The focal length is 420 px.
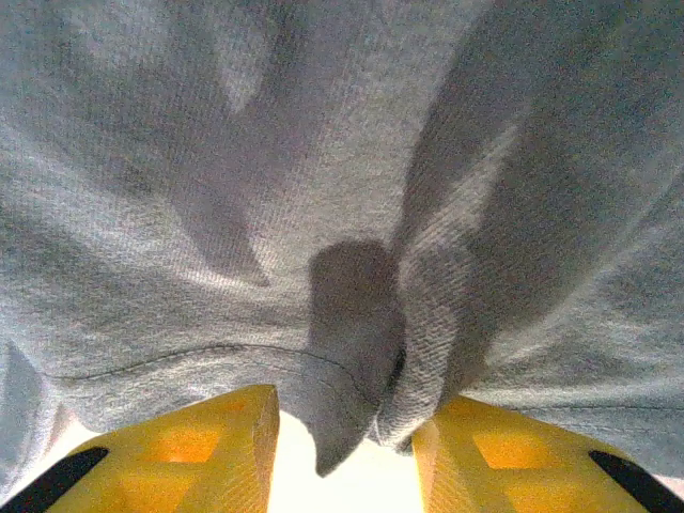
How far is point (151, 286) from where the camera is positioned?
0.312ft

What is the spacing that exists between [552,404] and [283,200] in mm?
75

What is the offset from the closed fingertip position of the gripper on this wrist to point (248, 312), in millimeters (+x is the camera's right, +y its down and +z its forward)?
(-22, -21, 1)

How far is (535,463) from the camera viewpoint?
6.8 centimetres

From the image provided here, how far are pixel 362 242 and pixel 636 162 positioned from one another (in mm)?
47

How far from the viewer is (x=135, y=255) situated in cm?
9.1

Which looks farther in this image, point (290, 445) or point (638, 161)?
point (290, 445)

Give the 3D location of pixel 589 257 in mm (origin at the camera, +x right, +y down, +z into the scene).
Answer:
(43, 0, 72)

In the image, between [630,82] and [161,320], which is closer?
[630,82]

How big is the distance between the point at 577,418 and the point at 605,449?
34 mm

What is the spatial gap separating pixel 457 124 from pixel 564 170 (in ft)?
0.06

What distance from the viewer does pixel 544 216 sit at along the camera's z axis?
0.227 ft

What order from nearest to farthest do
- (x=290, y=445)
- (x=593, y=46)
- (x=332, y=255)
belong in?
(x=593, y=46) → (x=332, y=255) → (x=290, y=445)

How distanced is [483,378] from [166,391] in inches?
3.04

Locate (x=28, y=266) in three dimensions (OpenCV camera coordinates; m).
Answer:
(-0.068, 0.002, 0.091)

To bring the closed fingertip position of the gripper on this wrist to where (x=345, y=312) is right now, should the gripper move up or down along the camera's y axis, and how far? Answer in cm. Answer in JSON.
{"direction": "up", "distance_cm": 2.2}

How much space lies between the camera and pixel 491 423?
73 mm

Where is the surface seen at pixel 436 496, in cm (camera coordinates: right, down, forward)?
(1.7, 4.3, 7.5)

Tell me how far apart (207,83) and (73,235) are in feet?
0.15

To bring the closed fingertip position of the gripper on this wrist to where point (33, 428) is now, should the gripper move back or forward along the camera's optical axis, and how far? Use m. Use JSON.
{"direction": "forward", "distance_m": 0.031}

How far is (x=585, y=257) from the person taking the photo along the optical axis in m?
0.07

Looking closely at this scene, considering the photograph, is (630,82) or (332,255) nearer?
(630,82)

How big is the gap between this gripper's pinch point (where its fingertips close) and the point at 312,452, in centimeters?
3.4

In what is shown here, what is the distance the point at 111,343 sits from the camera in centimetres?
10.0

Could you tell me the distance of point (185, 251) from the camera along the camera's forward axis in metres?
0.09

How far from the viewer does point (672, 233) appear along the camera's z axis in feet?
0.24

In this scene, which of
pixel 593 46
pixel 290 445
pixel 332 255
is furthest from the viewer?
pixel 290 445
